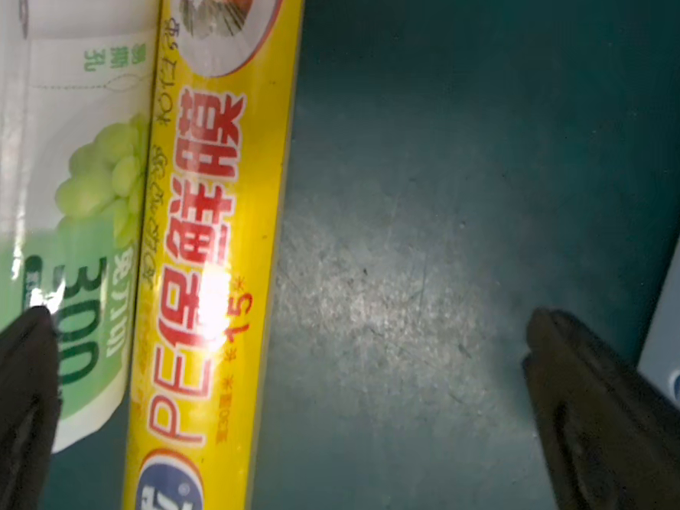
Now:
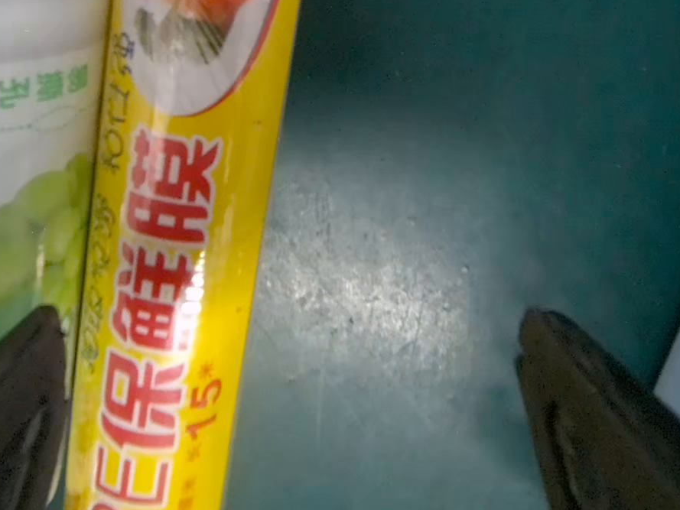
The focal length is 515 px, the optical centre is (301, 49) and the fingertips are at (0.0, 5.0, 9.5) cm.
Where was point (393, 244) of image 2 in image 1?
[398, 203]
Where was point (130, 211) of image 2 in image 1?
[178, 153]
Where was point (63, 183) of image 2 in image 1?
[128, 135]
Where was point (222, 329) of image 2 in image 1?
[252, 251]
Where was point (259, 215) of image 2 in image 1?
[278, 157]
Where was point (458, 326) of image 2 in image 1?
[459, 277]
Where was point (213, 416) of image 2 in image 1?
[247, 325]
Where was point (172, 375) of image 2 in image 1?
[213, 285]
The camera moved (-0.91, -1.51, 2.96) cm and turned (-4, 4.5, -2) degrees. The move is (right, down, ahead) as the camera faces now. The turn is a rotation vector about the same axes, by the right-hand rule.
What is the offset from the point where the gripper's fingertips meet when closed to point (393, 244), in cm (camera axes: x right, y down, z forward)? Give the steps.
Same point in image 1: (398, 203)
Lens distortion: small
With the camera's turn undone = (398, 203) rotated by (4, -4.5, 2) degrees = (351, 166)
Disparity in y = 166 - 244 = -78 px
Pixels from centre = 166 - 49 = 117 px
Depth = (focal length * move down - pixels from centre * move ahead) / disparity = (515 * (-1.51) - 117 * 2.96) / (-78) = (-777.65 - 346.32) / (-78) = -1123.97 / (-78) = 14.4 cm
Right of the camera: about 2.6 cm
Down from the camera: about 5.1 cm
From the fingertips = (right, down, depth) - fingertips = (2.6, 5.1, 14.4) - (0.0, 5.0, 9.5) = (2.6, 0.1, 4.9) cm
Between the fingers? no
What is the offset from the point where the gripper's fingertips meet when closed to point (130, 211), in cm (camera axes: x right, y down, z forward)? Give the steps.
Same point in image 1: (178, 153)
Lens distortion: small
With the camera's turn undone = (178, 153) rotated by (4, -4.5, 2) degrees = (133, 113)
Disparity in y = 113 - 211 = -98 px
Pixels from centre = 113 - 49 = 64 px
Depth = (focal length * move down - pixels from centre * move ahead) / disparity = (515 * (-1.51) - 64 * 2.96) / (-98) = (-777.65 - 189.44) / (-98) = -967.09 / (-98) = 9.9 cm
Right of the camera: about -3.3 cm
Down from the camera: about 2.9 cm
From the fingertips = (right, down, depth) - fingertips = (-3.3, 2.9, 9.9) - (0.0, 5.0, 9.5) = (-3.3, -2.1, 0.4) cm
Between the fingers? maybe
